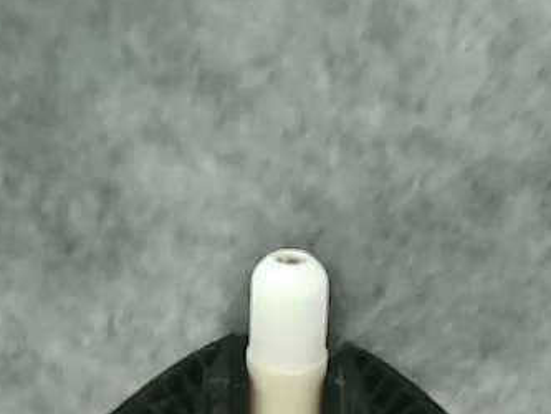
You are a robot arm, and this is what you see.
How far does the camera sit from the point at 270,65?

104 mm.

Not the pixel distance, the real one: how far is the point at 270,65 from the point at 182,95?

13 mm.

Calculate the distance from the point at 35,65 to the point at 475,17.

60 mm.

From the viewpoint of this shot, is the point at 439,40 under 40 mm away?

No.

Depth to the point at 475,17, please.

100 mm.

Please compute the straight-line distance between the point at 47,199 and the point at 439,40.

61 mm.

